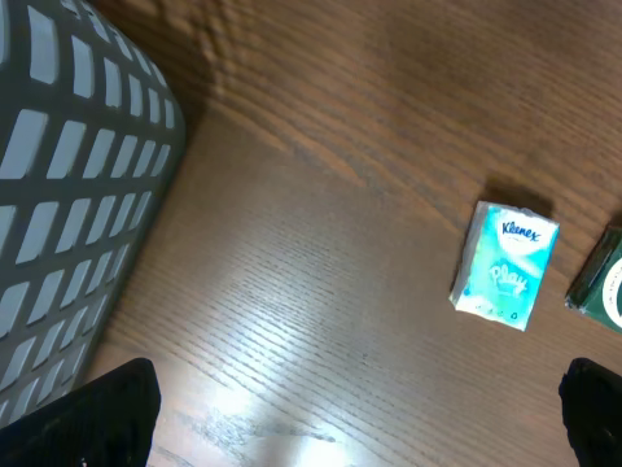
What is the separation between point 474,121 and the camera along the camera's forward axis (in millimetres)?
287

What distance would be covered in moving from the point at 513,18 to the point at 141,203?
276mm

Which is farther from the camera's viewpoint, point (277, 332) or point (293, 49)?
point (277, 332)

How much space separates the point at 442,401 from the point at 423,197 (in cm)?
15.4

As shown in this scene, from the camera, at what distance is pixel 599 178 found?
0.907ft

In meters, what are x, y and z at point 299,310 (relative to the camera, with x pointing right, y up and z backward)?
(-0.007, -0.058, -0.318)

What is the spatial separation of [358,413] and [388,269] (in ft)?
0.37

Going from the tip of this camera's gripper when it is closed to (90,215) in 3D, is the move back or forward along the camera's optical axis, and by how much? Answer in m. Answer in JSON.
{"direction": "forward", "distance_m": 0.121}

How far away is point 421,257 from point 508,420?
0.464 ft

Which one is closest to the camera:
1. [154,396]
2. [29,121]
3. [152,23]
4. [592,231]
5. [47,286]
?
[154,396]

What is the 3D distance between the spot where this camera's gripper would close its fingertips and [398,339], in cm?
22.6

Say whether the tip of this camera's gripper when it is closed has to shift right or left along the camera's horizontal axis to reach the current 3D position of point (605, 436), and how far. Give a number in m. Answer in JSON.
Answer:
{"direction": "right", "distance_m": 0.044}

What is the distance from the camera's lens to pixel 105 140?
0.645 feet

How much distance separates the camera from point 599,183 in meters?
0.28

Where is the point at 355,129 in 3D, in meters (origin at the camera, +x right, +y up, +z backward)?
(0.033, 0.075, -0.300)

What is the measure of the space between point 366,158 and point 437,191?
5.6 centimetres

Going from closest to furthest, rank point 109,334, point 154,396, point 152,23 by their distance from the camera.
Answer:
point 154,396 < point 152,23 < point 109,334

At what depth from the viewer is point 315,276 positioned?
1.031ft

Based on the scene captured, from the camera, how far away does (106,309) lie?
0.31 meters

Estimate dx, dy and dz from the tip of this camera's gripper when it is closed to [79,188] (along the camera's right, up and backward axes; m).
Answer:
(-0.110, 0.054, -0.101)

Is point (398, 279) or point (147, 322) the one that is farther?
point (147, 322)

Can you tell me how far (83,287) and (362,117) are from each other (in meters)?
0.20

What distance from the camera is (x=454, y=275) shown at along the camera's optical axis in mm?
298

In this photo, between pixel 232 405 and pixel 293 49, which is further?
pixel 232 405

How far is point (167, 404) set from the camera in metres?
0.34

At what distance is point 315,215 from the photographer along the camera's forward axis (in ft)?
1.02

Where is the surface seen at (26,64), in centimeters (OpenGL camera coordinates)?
(-8.6, 5.2, -13.8)
